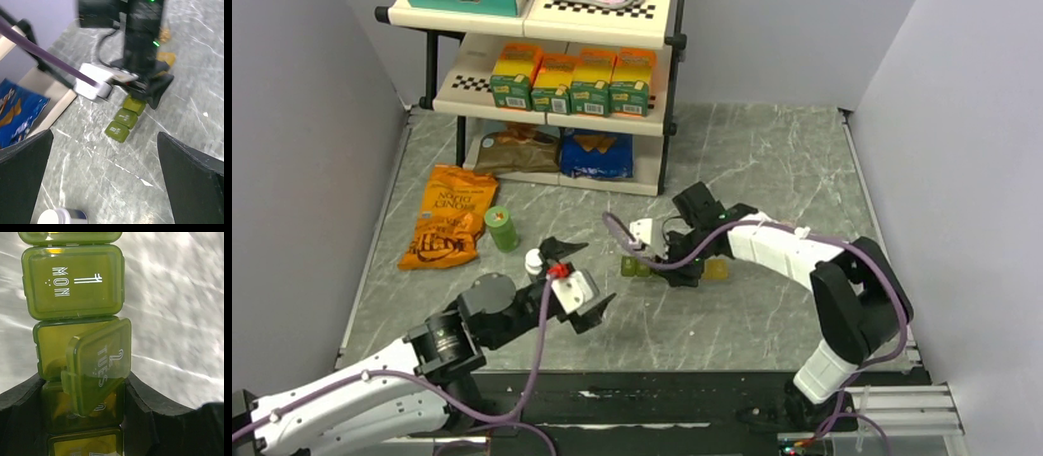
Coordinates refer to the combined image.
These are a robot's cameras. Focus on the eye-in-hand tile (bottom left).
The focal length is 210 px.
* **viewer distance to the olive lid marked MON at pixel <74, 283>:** 8.4 centimetres
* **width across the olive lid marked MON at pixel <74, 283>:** 2.8 centimetres
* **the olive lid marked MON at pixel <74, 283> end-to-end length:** 4.0 centimetres
